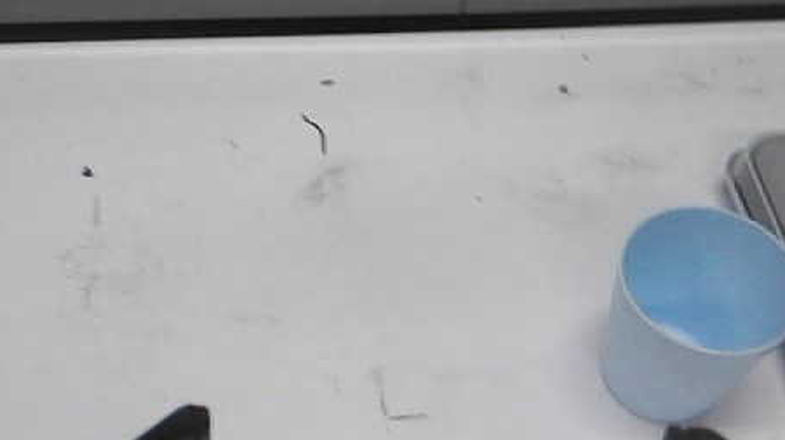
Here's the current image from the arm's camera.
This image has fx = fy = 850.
Q: Splitting the photo down the middle, which half would be wrong to throw away if the cup is needed, right or left?
A: right
Q: If a hook dragged the cup horizontally until it reached the nearer side edge of the picture, would it move right or left?
A: right
